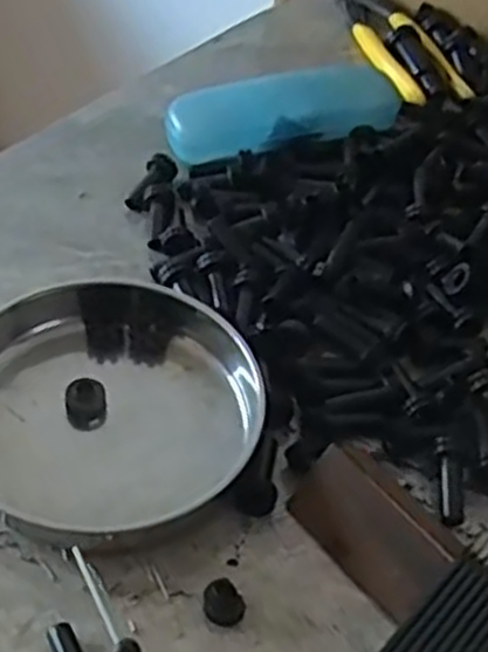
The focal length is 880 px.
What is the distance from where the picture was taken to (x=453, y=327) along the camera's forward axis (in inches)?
17.74

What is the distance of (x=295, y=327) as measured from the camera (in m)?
0.440

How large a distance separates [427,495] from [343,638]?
0.083 m

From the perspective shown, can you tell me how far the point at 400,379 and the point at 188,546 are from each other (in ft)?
0.430

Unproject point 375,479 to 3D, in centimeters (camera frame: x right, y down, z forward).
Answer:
(5.4, 6.4, 36.6)

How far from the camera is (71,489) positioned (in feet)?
1.258

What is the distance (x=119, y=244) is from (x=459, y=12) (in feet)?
1.156

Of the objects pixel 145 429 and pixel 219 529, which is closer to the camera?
pixel 219 529

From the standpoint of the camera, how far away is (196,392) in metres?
0.427

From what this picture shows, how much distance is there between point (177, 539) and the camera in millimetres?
366

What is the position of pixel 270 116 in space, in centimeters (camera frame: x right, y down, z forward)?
(1.6, -12.9, 55.5)

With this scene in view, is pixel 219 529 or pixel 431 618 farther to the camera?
pixel 219 529

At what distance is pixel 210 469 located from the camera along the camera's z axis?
15.30 inches

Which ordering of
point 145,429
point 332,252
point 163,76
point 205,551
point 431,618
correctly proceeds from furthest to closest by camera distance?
point 163,76 > point 332,252 > point 145,429 > point 205,551 > point 431,618

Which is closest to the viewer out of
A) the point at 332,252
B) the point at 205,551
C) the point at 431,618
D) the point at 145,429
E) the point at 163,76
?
the point at 431,618

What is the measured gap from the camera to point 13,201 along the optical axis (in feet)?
1.701

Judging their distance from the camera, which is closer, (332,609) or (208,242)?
(332,609)

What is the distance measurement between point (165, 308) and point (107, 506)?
0.114 metres

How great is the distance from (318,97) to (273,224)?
108 mm

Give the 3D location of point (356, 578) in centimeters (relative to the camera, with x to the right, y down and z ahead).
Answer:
(4.6, 10.5, 36.0)

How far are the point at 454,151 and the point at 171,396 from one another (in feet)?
0.823

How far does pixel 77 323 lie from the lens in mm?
440

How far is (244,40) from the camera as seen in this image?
2.217ft
